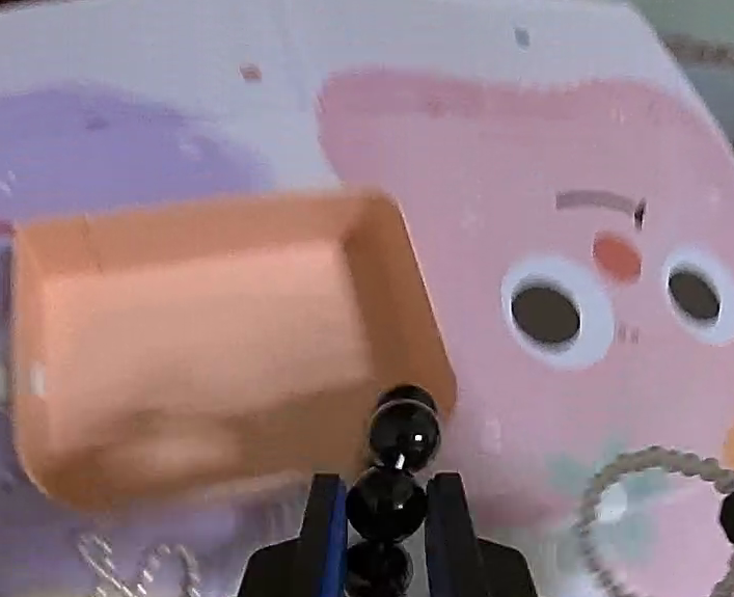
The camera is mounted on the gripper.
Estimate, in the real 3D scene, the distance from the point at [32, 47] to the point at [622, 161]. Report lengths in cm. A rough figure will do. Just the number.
43

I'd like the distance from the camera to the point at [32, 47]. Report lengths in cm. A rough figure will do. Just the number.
39

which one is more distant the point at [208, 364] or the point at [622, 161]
point at [622, 161]

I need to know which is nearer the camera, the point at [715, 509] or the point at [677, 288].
point at [715, 509]

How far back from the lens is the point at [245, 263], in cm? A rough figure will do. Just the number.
33

